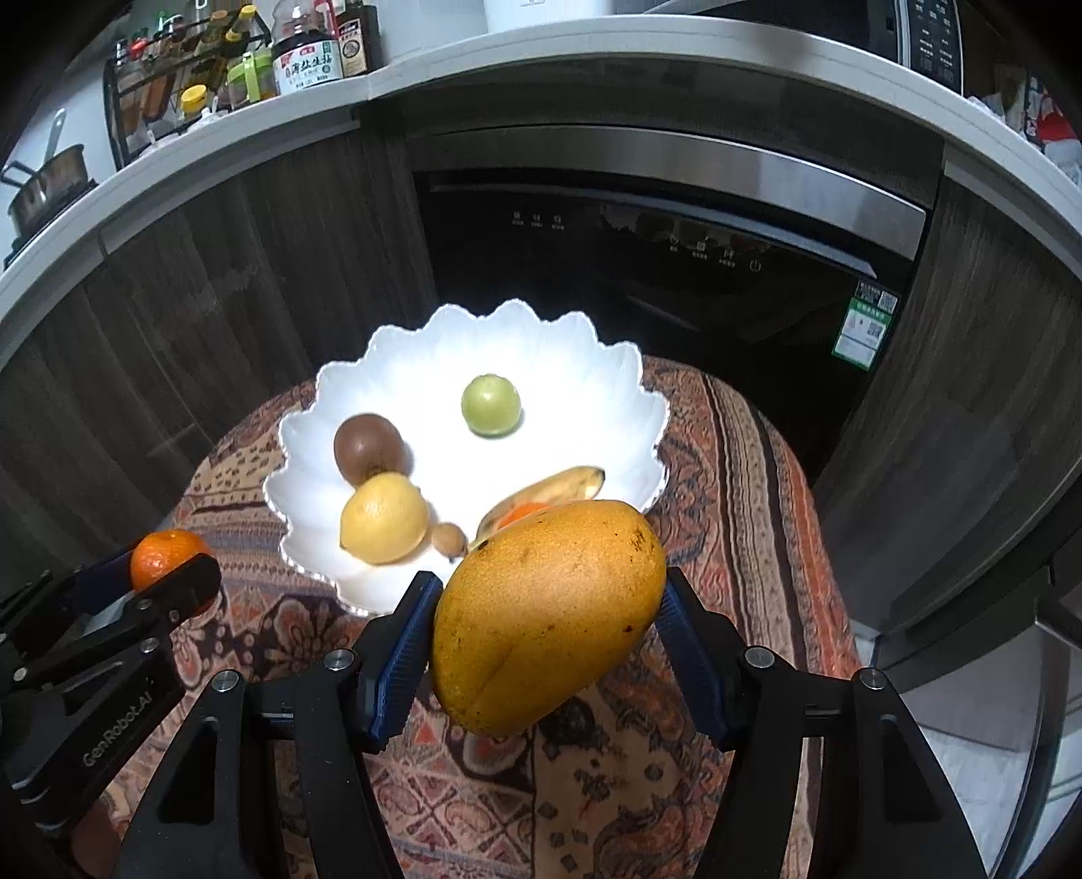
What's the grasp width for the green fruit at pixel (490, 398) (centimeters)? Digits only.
4.6
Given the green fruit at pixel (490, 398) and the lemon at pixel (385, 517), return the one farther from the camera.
green fruit
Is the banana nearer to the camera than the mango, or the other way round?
mango
